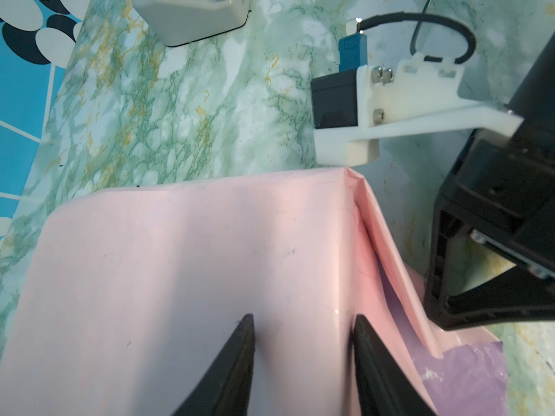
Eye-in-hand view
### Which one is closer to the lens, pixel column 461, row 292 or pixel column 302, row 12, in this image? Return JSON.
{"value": "pixel column 461, row 292"}

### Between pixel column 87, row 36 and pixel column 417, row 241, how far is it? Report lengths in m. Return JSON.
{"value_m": 0.535}

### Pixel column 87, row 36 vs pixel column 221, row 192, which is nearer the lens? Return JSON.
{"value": "pixel column 221, row 192"}

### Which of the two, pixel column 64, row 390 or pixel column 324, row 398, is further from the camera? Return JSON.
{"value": "pixel column 64, row 390"}

